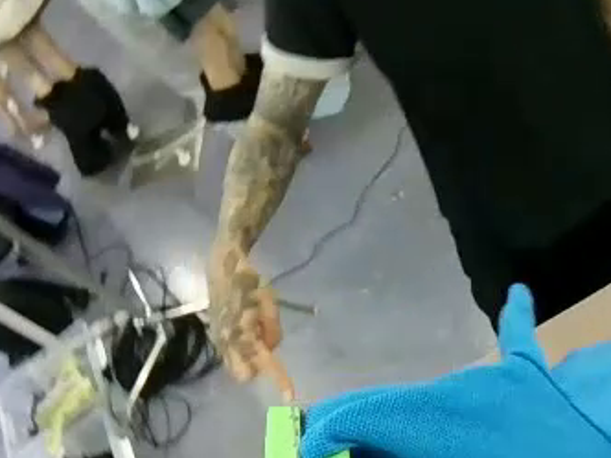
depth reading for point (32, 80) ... 2.82 m
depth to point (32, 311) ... 2.61 m
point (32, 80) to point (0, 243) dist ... 0.78 m
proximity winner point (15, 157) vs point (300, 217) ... Point (300, 217)
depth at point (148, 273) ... 2.60 m
